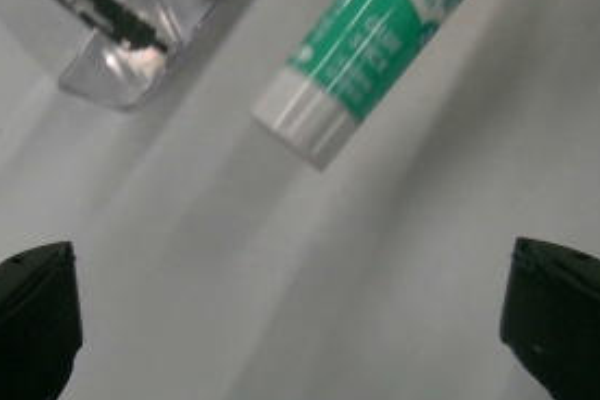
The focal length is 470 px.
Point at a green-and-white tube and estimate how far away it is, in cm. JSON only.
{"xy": [392, 7], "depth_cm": 10.8}
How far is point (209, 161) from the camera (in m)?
0.192
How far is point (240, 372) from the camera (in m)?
0.151
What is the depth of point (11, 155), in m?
0.228
